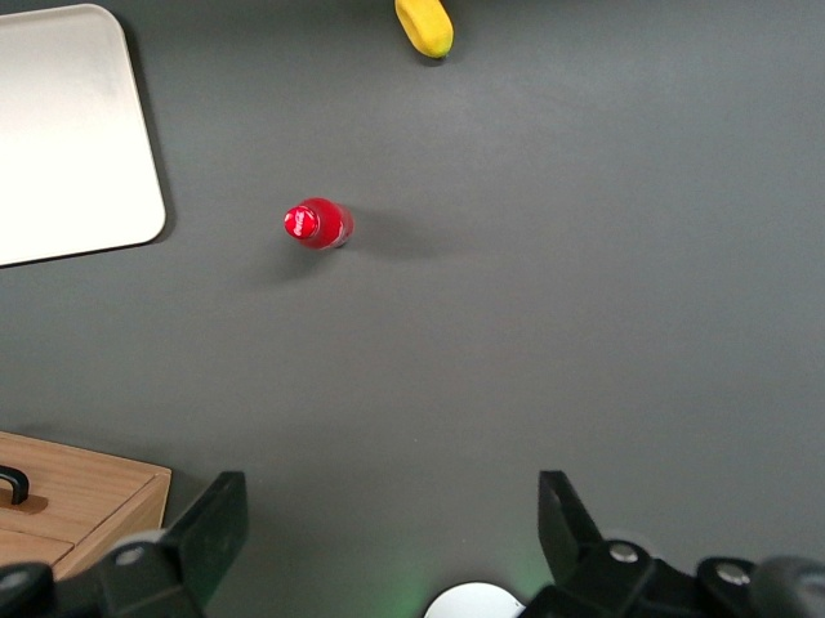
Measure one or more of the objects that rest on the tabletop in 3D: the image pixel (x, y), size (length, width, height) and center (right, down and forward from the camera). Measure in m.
1. red bottle: [317, 223]; [0.048, 0.048, 0.177]; [-0.089, -0.089, 0.529] m

